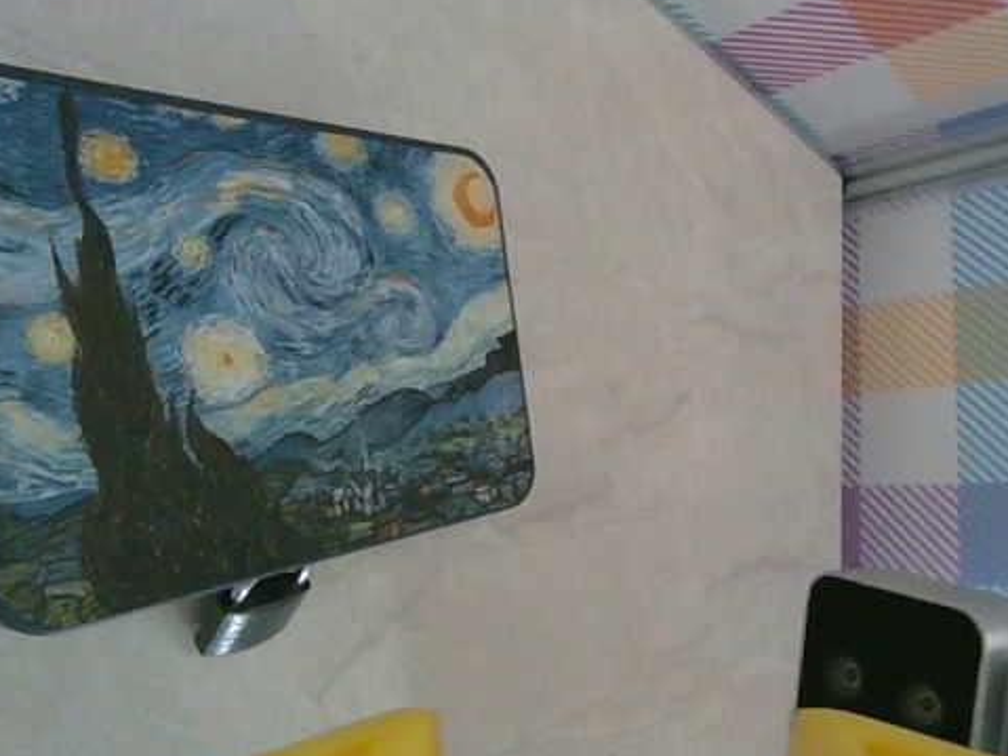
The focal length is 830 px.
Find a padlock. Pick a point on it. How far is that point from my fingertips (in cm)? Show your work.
Where the fingertips would meet: pixel (615, 753), depth ≈ 9.3 cm
Padlock: pixel (253, 613), depth ≈ 26.8 cm
Forward = object depth - fingertip depth = 26.8 - 9.3 = 17.5 cm
Right of the fingertips ≈ -11.6 cm
Down from the fingertips ≈ 2.1 cm
Distance = √(forward² + right² + down²) = √(17.5² + (-11.6)² + 2.1²) = 21.1 cm
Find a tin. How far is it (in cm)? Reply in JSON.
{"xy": [219, 312], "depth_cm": 21.8}
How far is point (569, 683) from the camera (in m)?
0.427
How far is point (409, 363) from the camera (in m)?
0.266
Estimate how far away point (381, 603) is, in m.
0.341
